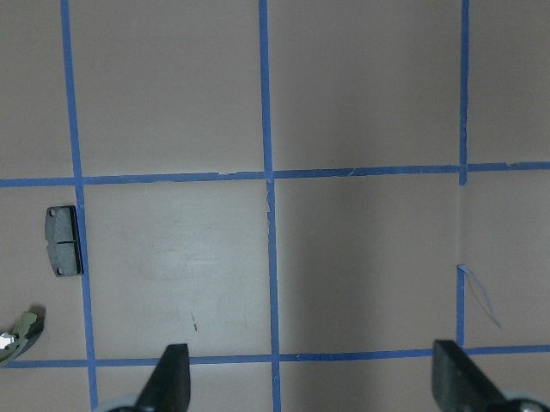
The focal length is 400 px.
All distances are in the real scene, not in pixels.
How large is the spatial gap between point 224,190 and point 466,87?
323mm

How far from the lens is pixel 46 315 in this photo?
20.24 inches

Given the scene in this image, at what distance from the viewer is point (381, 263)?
508 millimetres

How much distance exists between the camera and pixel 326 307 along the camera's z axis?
20.23 inches

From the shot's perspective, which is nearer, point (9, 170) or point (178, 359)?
point (178, 359)

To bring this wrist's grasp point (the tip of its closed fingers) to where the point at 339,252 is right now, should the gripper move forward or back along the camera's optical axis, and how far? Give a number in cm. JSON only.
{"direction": "forward", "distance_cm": 34.7}

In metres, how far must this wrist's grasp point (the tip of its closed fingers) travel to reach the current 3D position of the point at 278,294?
0.356

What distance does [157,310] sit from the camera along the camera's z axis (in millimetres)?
514

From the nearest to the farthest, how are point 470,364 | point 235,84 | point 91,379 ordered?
point 470,364 < point 235,84 < point 91,379

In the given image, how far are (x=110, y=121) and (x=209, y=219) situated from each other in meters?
0.171

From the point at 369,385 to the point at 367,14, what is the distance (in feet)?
1.543

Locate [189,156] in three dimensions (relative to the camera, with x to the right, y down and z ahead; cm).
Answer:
(-10.9, -6.3, 49.5)

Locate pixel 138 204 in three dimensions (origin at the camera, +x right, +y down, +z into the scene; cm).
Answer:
(-17.4, -0.4, 50.1)

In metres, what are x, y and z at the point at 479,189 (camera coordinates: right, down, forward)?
(0.254, -0.023, 0.500)

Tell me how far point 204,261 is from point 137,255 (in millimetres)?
85

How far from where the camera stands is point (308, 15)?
479mm

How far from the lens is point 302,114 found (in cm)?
49.1

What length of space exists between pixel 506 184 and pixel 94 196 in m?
0.518

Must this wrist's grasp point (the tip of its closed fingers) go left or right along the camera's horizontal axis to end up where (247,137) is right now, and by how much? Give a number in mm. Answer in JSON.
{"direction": "left", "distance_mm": 50}

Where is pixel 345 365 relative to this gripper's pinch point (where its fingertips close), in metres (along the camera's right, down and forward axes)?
(0.077, 0.149, 0.361)

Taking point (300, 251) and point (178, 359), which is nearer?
point (178, 359)

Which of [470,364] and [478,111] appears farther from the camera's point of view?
[478,111]

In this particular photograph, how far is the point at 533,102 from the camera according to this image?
490mm

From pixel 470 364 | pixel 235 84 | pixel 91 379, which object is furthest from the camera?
pixel 91 379

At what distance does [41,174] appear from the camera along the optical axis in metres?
0.497

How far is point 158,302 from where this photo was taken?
0.513 meters

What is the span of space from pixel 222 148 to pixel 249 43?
0.131 m
